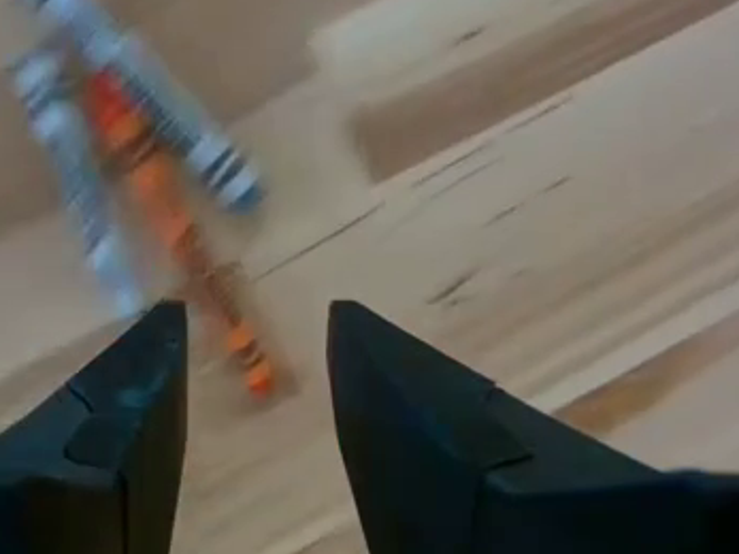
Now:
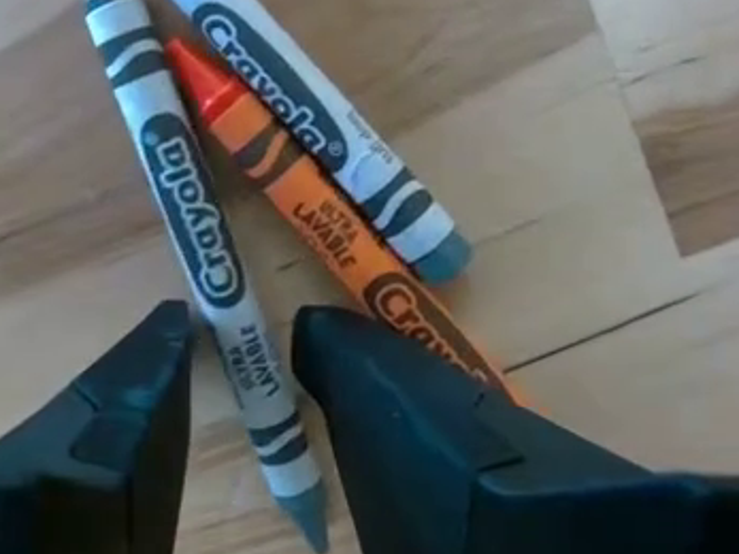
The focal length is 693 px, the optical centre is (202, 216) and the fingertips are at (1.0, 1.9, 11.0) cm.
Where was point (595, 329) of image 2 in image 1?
[324, 233]
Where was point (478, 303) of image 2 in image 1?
[259, 228]
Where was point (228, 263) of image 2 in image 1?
[104, 222]
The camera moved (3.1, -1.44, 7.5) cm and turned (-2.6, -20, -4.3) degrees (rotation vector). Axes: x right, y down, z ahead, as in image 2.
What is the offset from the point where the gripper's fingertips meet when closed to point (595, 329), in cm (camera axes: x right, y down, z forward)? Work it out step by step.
Same point in image 1: (324, 233)
Lens distortion: small
Without the rotation = (324, 233) rotated by (2.6, 20, 4.3) degrees = (601, 222)
Parallax in y = 222 − 329 = -107 px
Pixels from centre = 222 − 216 = 6 px
Depth = (focal length × move down − pixels from centre × move ahead) / parallax = (693 × (-1.44) − 6 × 7.5) / (-107) = (-997.92 − 45) / (-107) = -1042.92 / (-107) = 9.7 cm
Right of the camera = (x − centre x) × depth / focal length = (595 − 202) × 9.7 / 693 = 5.5 cm
Down from the camera = (y − centre y) × depth / focal length = (329 − 216) × 9.7 / 693 = 1.6 cm
From the fingertips = (right, down, depth) − fingertips = (5.5, 1.6, 9.7) − (1.0, 1.9, 11.0) = (4.5, -0.3, -1.3) cm
Would the fingertips close on that exact spot? maybe
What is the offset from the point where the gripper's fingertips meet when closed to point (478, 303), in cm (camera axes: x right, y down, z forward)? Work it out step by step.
Same point in image 1: (259, 228)
Lens distortion: small
Without the rotation = (259, 228) rotated by (2.6, 20, 4.3) degrees = (521, 210)
Parallax in y = 210 − 303 = -93 px
Pixels from centre = 210 − 216 = -6 px
Depth = (focal length × move down − pixels from centre × move ahead) / parallax = (693 × (-1.44) − (-6) × 7.5) / (-93) = (-997.92 − (-45)) / (-93) = -952.92 / (-93) = 10.2 cm
Right of the camera = (x − centre x) × depth / focal length = (478 − 202) × 10.2 / 693 = 4.1 cm
Down from the camera = (y − centre y) × depth / focal length = (303 − 216) × 10.2 / 693 = 1.3 cm
From the fingertips = (right, down, depth) − fingertips = (4.1, 1.3, 10.2) − (1.0, 1.9, 11.0) = (3.1, -0.6, -0.8) cm
Would the fingertips close on that exact spot? maybe
